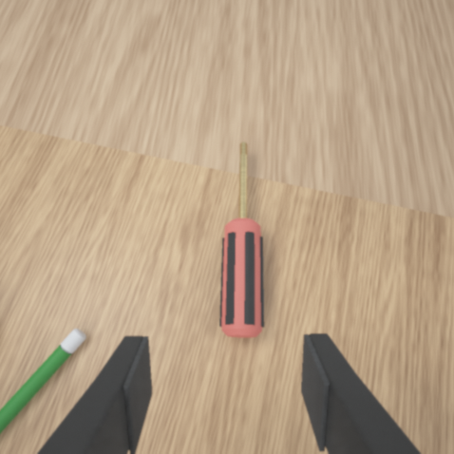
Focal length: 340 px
the pen ahead of fingertips along the approach axis ... 6cm
fingertip plane to the screwdriver ... 8cm
TCP to the spot at pixel (170, 342) along tool axis ... 8cm
gripper advance needed to reach the spot at pixel (46, 413) ... 6cm
Own-frame vertical TCP shift toward the pen ... down
lateral move to align with the pen ... 11cm left
Up/down to aim the fingers at the spot at pixel (46, 413) (camera frame) ... down
